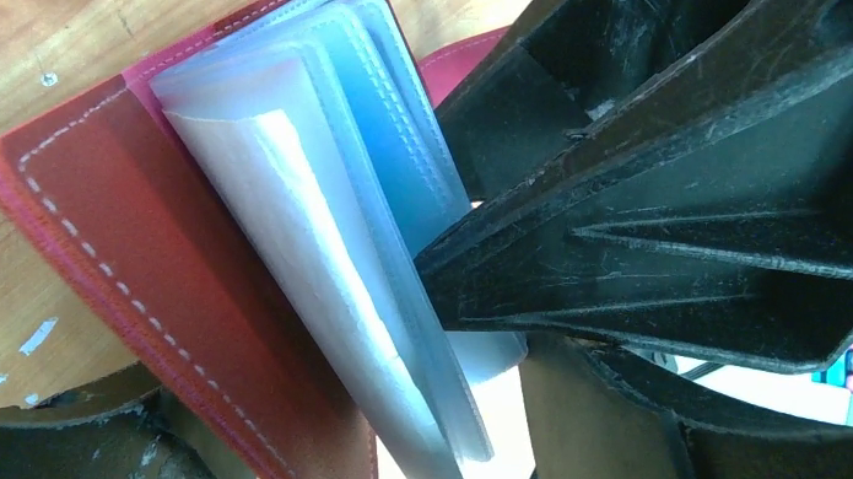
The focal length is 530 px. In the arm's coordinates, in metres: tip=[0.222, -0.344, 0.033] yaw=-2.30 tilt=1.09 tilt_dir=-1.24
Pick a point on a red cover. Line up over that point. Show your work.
Red cover: at (92, 177)
Going straight down, the gripper lands at: (398, 300)
Gap right in the image ≈ -0.084 m
Gap up in the image ≈ 0.026 m
Image right, in the arm's axes = (cos(yaw), sin(yaw)) = (cos(-2.30), sin(-2.30)) = (-0.666, -0.746)
Image up, in the arm's axes = (-sin(yaw), cos(yaw)) = (0.746, -0.666)
Move = gap right × image right + gap up × image up = -0.084 × (-0.666, -0.746) + 0.026 × (0.746, -0.666) = (0.075, 0.045) m
Target = tip + move = (0.222, -0.344) + (0.075, 0.045) = (0.297, -0.299) m
Length of the move = √(0.075² + 0.045²) = 0.087 m
Lined up before moving (within 0.02 m)? 0.087 ≥ 0.02, so no
